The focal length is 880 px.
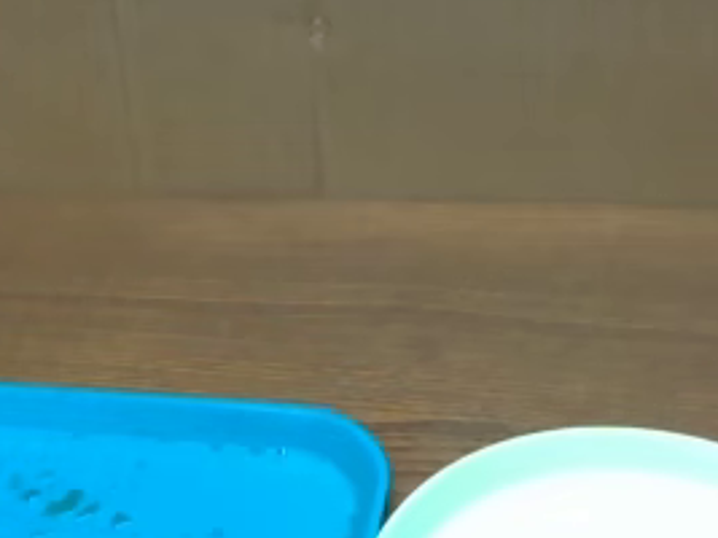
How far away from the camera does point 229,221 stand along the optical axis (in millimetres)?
628

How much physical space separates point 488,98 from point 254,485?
13.32 inches

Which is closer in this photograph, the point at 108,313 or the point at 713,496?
the point at 713,496

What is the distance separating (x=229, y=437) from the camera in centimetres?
40.1

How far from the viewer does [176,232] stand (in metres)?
0.613

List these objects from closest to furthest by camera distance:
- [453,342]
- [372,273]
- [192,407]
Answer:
[192,407], [453,342], [372,273]

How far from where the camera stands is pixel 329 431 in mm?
389

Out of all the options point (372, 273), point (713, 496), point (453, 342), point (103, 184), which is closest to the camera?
point (713, 496)

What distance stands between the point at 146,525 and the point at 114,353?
146mm

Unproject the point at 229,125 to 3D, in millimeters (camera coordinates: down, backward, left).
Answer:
(-108, -646, 97)

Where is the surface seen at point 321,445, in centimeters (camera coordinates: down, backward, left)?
(7.8, -38.9, 1.7)

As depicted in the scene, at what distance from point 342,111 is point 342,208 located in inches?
2.75

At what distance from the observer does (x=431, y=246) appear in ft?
1.887

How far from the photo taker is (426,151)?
628 mm

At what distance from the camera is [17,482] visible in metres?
0.380

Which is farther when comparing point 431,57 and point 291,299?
point 431,57

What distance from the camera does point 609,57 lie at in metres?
0.574

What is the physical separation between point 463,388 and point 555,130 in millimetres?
245

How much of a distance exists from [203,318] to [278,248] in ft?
0.309

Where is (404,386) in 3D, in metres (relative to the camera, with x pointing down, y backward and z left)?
(0.058, -0.437, -0.022)

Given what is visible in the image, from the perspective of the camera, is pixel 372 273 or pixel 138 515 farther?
pixel 372 273

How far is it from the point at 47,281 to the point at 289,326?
177 millimetres

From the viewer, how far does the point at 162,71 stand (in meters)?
0.637
